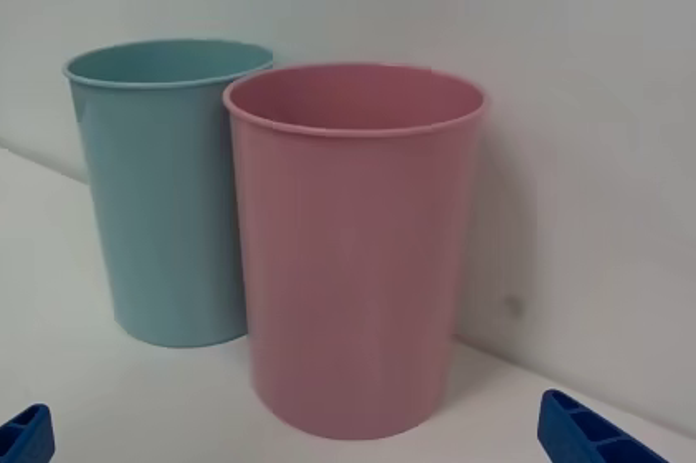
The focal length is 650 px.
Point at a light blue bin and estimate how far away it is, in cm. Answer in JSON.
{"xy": [154, 138], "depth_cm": 44.7}
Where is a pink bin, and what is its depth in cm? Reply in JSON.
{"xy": [352, 215], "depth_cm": 36.1}
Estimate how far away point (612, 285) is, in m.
0.439
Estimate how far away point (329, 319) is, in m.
0.401
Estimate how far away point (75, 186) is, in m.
0.844
